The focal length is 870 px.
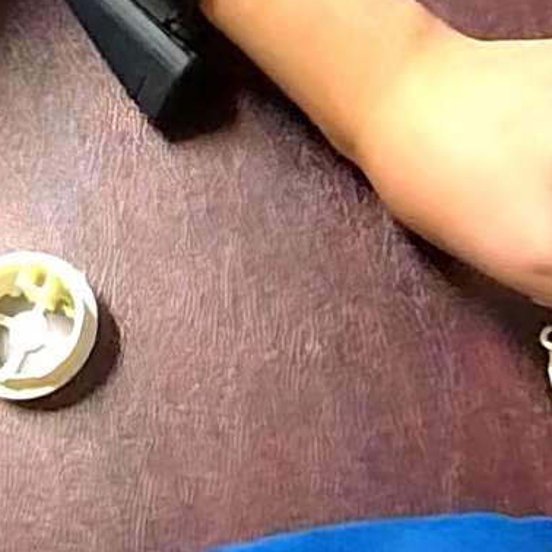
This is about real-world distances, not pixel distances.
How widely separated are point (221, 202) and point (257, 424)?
0.080 metres

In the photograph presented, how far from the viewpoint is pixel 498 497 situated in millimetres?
298

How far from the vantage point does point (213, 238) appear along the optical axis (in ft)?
1.035

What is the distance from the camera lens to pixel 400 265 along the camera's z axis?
317 millimetres

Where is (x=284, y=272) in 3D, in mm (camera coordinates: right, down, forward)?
(2, -2, 314)

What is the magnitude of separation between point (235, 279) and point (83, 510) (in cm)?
9.2

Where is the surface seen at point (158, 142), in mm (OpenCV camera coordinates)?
(-45, -51, 324)

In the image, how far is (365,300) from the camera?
0.314m

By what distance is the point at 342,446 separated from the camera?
0.980 ft

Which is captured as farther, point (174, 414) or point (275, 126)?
point (275, 126)

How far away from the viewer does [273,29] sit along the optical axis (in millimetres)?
274

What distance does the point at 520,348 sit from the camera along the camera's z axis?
31.5 centimetres

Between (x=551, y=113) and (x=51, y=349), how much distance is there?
6.85 inches

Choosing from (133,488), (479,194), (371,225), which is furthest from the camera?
(371,225)

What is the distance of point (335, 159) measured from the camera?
32.9 cm

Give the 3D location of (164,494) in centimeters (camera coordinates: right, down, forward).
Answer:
(-3.7, 7.0, 28.9)

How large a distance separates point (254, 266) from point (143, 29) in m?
0.093

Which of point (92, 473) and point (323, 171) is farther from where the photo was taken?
point (323, 171)

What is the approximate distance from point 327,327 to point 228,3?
11.6cm

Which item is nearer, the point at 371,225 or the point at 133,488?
the point at 133,488

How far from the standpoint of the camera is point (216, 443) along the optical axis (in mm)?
295

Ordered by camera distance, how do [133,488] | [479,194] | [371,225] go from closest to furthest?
1. [479,194]
2. [133,488]
3. [371,225]
